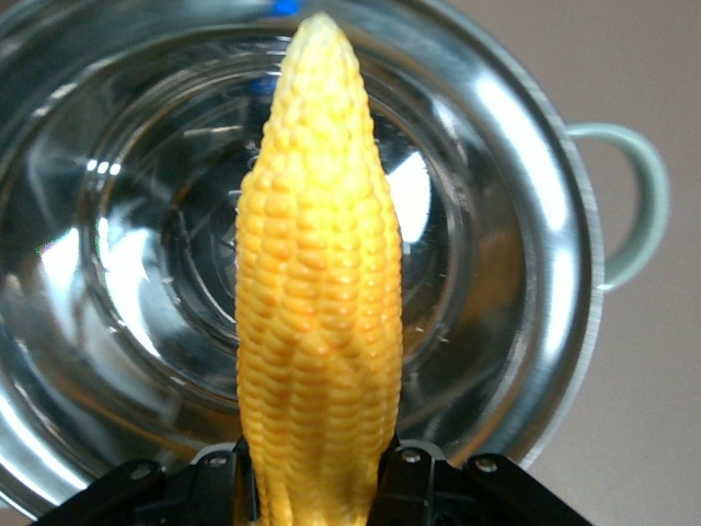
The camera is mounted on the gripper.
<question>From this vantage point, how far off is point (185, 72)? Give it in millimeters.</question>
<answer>approximately 179 mm</answer>
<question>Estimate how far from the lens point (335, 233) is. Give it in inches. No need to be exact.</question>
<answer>approximately 4 in</answer>
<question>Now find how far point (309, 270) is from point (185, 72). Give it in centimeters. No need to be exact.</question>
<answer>approximately 13 cm</answer>
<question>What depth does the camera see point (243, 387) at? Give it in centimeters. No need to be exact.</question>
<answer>approximately 11 cm</answer>
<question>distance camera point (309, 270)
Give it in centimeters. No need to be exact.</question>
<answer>approximately 10 cm</answer>
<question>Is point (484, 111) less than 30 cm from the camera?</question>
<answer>yes</answer>
